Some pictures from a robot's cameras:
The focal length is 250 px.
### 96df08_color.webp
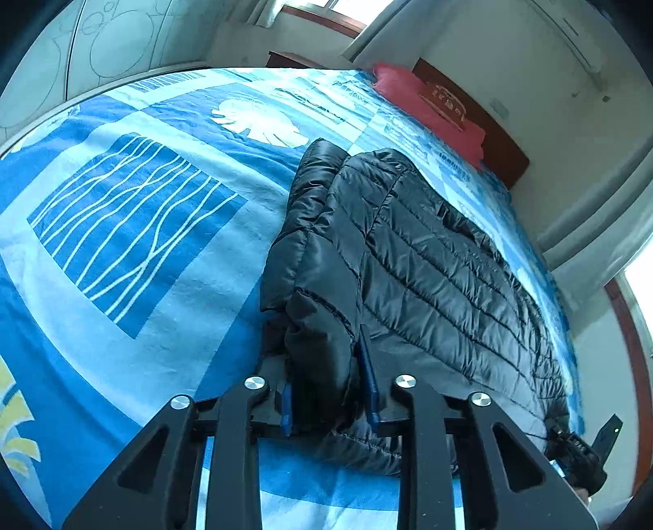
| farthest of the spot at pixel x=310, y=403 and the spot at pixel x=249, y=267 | the spot at pixel x=249, y=267 |
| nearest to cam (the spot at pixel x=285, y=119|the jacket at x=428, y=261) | the jacket at x=428, y=261 |
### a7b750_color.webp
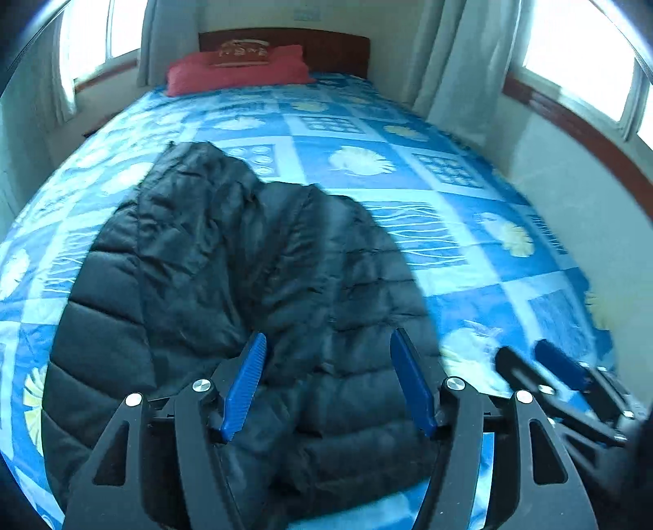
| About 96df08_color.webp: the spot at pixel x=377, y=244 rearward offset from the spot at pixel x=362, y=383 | 73 millimeters |
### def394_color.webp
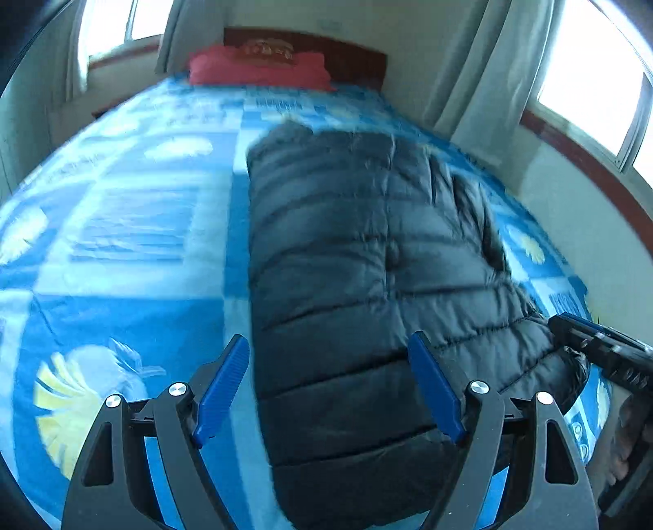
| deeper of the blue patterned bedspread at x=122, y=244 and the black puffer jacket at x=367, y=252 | the blue patterned bedspread |
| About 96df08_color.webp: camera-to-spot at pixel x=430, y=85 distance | 1106 millimeters |
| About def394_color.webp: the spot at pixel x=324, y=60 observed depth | 1213 millimeters |
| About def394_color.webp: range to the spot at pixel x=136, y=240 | 211 millimeters |
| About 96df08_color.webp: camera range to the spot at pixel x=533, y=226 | 1108 millimeters |
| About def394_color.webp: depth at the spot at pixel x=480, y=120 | 603 millimeters |
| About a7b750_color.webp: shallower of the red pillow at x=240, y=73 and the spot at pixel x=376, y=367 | the spot at pixel x=376, y=367 |
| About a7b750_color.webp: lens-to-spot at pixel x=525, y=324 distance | 270 millimeters |
